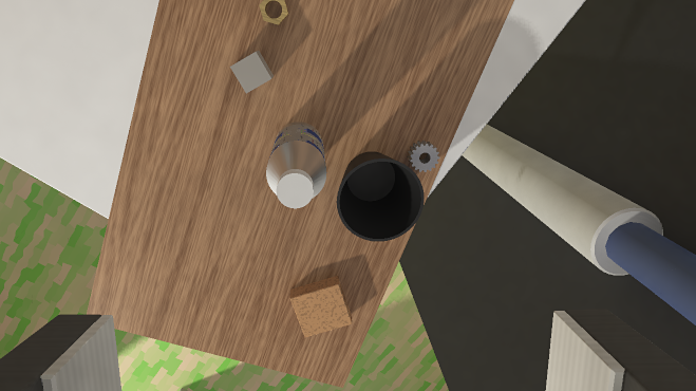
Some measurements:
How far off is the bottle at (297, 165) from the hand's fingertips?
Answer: 31.2 cm
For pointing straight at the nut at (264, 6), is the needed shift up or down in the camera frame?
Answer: up
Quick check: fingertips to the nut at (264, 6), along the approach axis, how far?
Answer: 41.9 cm
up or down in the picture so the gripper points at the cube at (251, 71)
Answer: up
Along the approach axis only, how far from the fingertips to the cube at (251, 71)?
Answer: 40.9 cm
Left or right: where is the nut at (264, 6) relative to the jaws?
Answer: left
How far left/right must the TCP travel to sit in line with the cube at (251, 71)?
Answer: left by 8.2 cm
